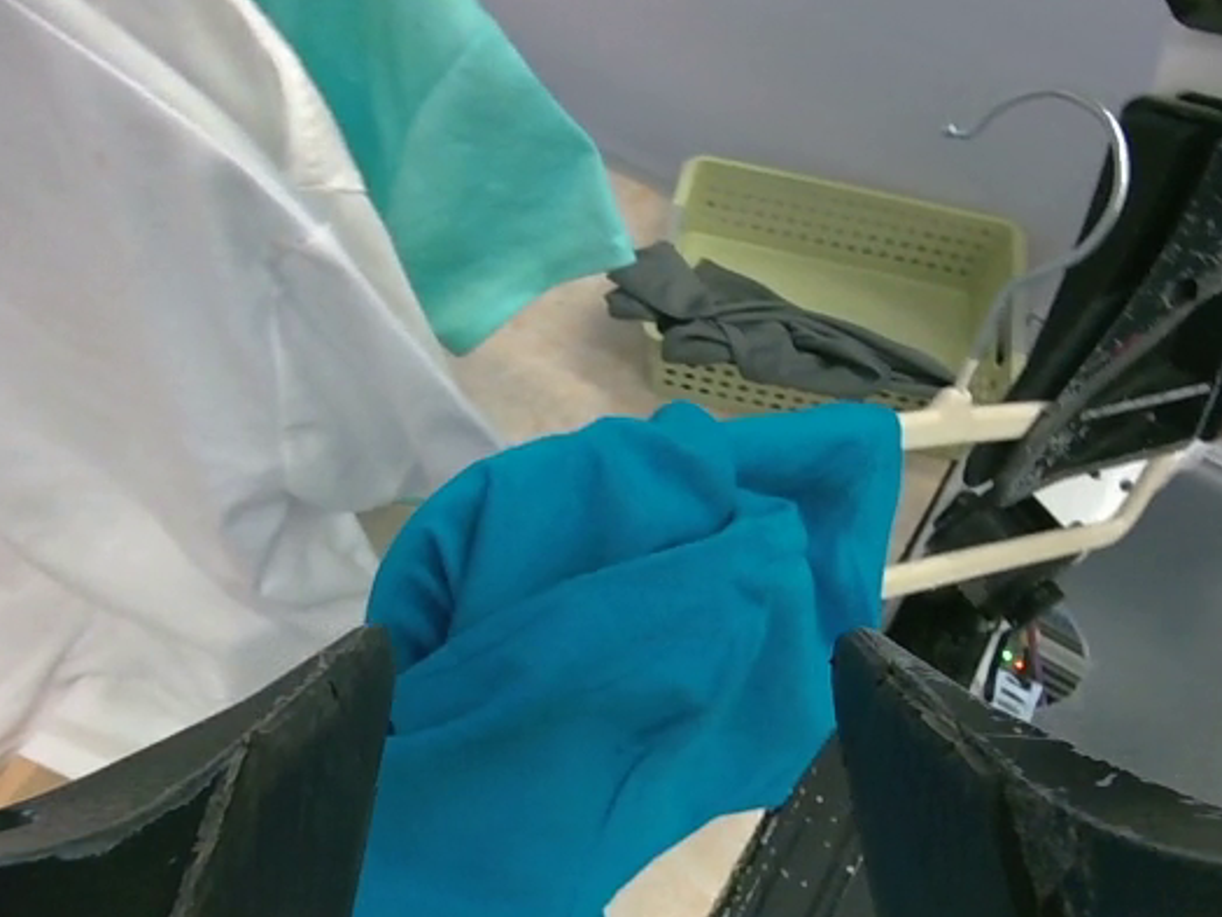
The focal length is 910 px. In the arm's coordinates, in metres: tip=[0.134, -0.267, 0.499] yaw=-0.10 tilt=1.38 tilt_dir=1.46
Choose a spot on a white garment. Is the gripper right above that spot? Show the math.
White garment: pixel (134, 376)
Spot straight below the gripper: (602, 755)
Offset right in the picture ≈ -0.207 m
Offset up in the picture ≈ 0.200 m
Picture right, in the arm's axes = (cos(yaw), sin(yaw)) = (cos(-0.10), sin(-0.10)) = (0.995, -0.100)
Picture up, in the arm's axes = (-sin(yaw), cos(yaw)) = (0.100, 0.995)
Move = offset right * picture right + offset up * picture up = -0.207 * (0.995, -0.100) + 0.200 * (0.100, 0.995) = (-0.186, 0.220) m
Goal = tip + move = (0.134, -0.267) + (-0.186, 0.220) = (-0.052, -0.047) m
Distance to move = sqrt((-0.186)^2 + 0.220^2) = 0.288 m
Lined up (within 0.02 m)? 0.288 >= 0.02, so no
